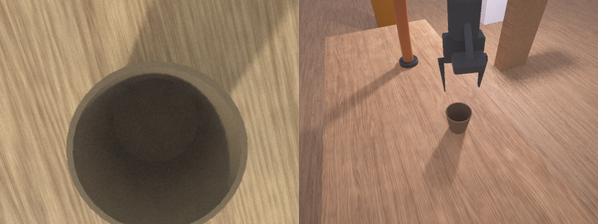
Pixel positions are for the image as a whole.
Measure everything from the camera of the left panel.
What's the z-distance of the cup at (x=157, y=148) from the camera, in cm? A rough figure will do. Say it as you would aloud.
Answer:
twenty-nine centimetres
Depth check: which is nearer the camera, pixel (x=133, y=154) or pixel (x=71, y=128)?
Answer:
pixel (x=71, y=128)
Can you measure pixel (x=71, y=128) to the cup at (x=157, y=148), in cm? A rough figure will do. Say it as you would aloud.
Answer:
nine centimetres
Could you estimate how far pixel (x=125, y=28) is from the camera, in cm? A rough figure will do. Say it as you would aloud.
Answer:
twenty-eight centimetres
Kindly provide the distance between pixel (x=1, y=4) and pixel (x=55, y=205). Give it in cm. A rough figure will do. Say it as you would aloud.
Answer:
thirteen centimetres
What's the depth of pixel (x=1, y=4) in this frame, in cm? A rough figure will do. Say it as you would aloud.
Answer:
twenty-eight centimetres
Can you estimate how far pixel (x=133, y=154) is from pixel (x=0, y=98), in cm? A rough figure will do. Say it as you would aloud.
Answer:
nine centimetres
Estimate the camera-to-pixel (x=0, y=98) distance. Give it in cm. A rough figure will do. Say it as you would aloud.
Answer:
twenty-nine centimetres
